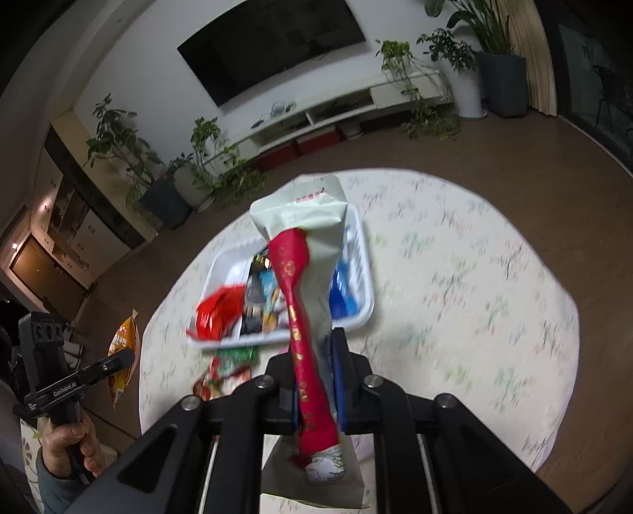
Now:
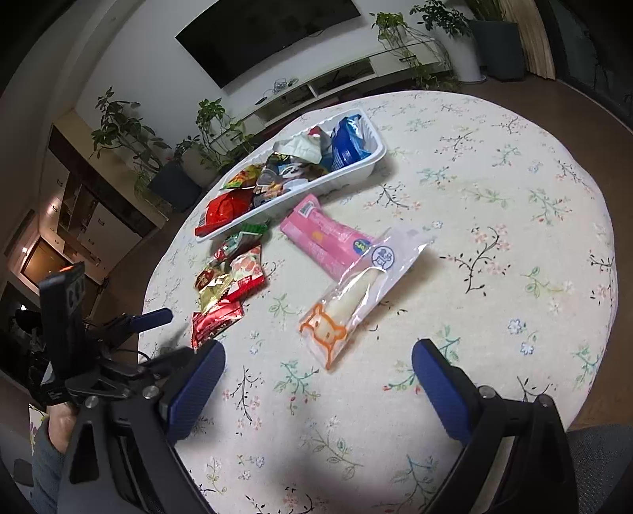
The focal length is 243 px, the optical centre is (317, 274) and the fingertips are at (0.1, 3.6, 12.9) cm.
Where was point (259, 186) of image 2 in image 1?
[249, 305]
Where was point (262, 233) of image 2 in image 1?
[251, 359]
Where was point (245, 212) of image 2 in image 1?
[234, 331]
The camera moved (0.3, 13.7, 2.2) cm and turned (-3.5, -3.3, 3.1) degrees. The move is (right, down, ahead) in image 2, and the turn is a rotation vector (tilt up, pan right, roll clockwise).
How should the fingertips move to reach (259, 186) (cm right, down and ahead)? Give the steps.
Same point in image 1: (249, 305)
Lens distortion: small
Corrected for the turn = (249, 305) rotated by (3.5, 3.3, -3.1) degrees = (266, 293)
Shift in y = 293 - 186 = 107 px
Pixels from centre = 293 - 274 = 19 px
Depth = (focal length * move down - pixels from centre * move ahead) / shift = (243 * 13.7 - 19 * 2.2) / 107 = (3329.1 - 41.8) / 107 = 3287.3 / 107 = 30.7 cm
Right of the camera ≈ -7.8 cm
Down from the camera ≈ -12.0 cm
From the fingertips = (right, down, depth) - fingertips = (-7.8, -12.0, 30.7) - (0.1, 3.6, 12.9) = (-7.9, -15.6, 17.8) cm
Is that point where the fingertips would close? no
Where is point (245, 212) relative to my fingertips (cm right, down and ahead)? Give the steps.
Same point in image 1: (234, 331)
Lens distortion: small
Corrected for the turn = (234, 331) rotated by (3.5, 3.3, -3.1) degrees = (253, 319)
Shift in y = 319 - 212 = 107 px
Pixels from centre = 319 - 274 = 45 px
Depth = (focal length * move down - pixels from centre * move ahead) / shift = (243 * 13.7 - 45 * 2.2) / 107 = (3329.1 - 99) / 107 = 3230.1 / 107 = 30.2 cm
Right of the camera ≈ -9.4 cm
Down from the camera ≈ -8.2 cm
From the fingertips = (right, down, depth) - fingertips = (-9.4, -8.2, 30.2) - (0.1, 3.6, 12.9) = (-9.5, -11.8, 17.3) cm
Is that point where the fingertips would close? no
